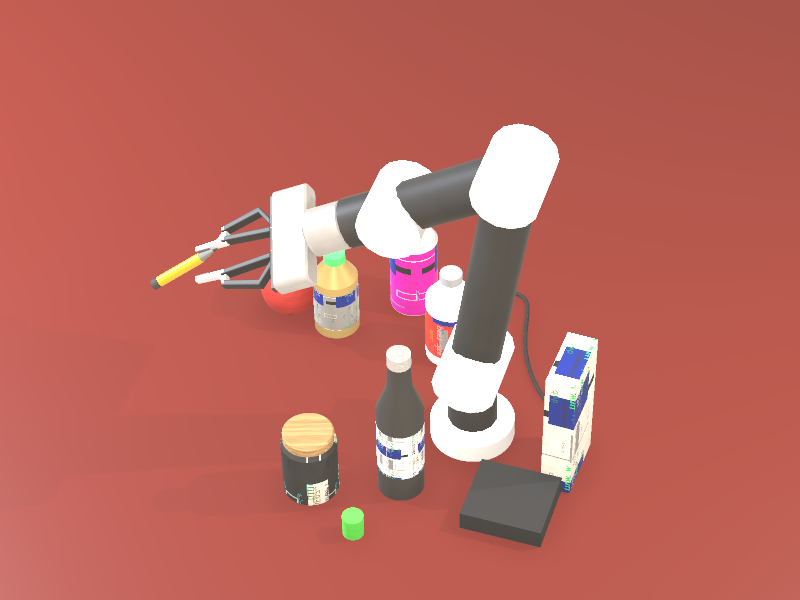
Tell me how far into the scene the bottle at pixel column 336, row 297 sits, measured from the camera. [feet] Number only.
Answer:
9.0
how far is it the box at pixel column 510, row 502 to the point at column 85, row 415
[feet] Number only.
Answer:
1.9
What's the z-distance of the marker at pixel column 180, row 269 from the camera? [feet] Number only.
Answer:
8.5
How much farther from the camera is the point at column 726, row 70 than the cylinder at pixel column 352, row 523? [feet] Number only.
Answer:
2.4
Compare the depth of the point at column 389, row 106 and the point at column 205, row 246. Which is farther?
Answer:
point at column 389, row 106
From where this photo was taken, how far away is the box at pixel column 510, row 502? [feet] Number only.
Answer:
8.3
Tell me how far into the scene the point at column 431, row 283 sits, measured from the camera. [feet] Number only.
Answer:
9.1
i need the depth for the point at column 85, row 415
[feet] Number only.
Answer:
8.8
